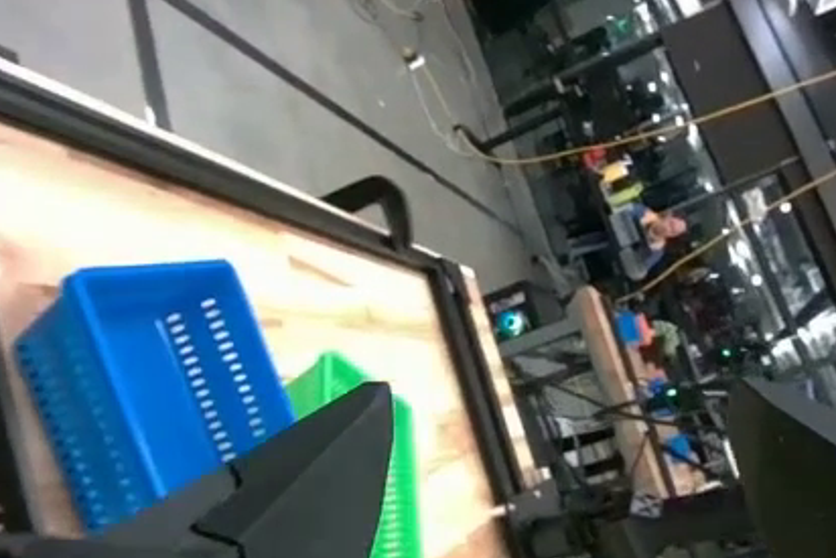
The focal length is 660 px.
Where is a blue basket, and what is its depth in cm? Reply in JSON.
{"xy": [153, 380], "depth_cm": 38.1}
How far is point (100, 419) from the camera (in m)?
0.294
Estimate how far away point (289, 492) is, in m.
0.068
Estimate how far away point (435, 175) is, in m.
3.613
